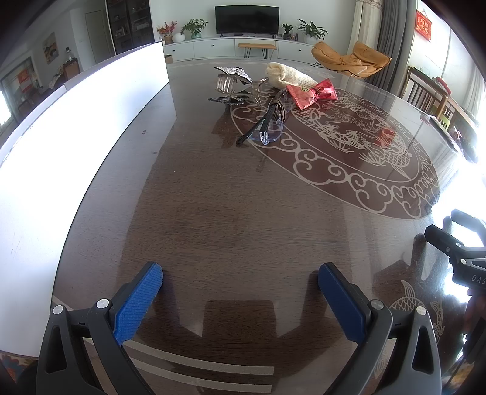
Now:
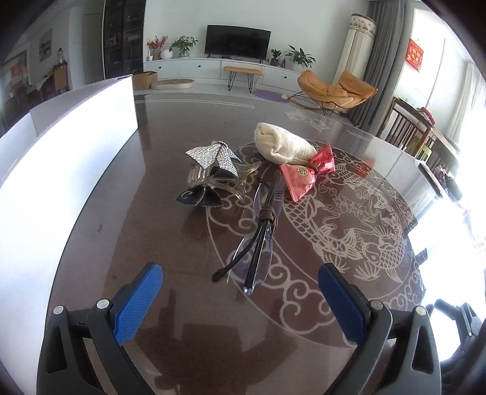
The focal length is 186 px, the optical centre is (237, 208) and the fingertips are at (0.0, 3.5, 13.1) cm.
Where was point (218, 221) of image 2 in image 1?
[240, 117]
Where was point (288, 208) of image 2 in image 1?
[295, 113]
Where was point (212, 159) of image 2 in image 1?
[231, 72]
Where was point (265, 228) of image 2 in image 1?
[274, 108]
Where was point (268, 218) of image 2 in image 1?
[276, 104]
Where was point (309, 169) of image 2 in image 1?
[310, 89]
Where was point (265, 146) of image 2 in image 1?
[273, 75]
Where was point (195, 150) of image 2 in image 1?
[218, 69]
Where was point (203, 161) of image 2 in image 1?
[225, 72]
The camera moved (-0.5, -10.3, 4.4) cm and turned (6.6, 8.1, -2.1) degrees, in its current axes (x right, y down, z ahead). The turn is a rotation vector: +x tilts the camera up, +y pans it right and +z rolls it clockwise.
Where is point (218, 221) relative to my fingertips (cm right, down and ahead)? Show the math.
In image 1: (240, 117)
Lens distortion: too large to triangulate
Depth ≈ 18.3 cm
Right of the camera = (x − centre x) × depth ÷ focal length = (218 − 237) × 18.3 ÷ 186 = -1.9 cm
Down from the camera = (y − centre y) × depth ÷ focal length = (221 − 208) × 18.3 ÷ 186 = 1.3 cm
From the fingertips = (right, down, depth) − fingertips = (-1.9, 1.3, 18.3) − (0.0, 3.5, 13.1) = (-1.9, -2.2, 5.2) cm
Between the fingers? no
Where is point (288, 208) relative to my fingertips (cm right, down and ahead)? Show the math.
In image 1: (295, 113)
Lens distortion: too large to triangulate
Depth ≈ 20.5 cm
Right of the camera = (x − centre x) × depth ÷ focal length = (288 − 237) × 20.5 ÷ 186 = 5.6 cm
Down from the camera = (y − centre y) × depth ÷ focal length = (208 − 208) × 20.5 ÷ 186 = 0.0 cm
From the fingertips = (right, down, depth) − fingertips = (5.6, 0.0, 20.5) − (0.0, 3.5, 13.1) = (5.6, -3.5, 7.4) cm
Between the fingers? no
